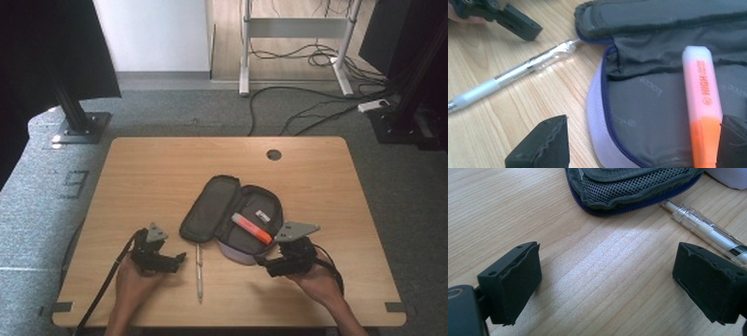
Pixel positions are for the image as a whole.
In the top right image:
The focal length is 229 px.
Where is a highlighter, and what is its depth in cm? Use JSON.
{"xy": [702, 109], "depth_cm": 17.2}
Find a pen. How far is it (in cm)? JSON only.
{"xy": [507, 80], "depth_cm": 21.2}
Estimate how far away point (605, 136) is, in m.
0.153
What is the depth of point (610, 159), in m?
0.159
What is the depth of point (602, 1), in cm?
26.8
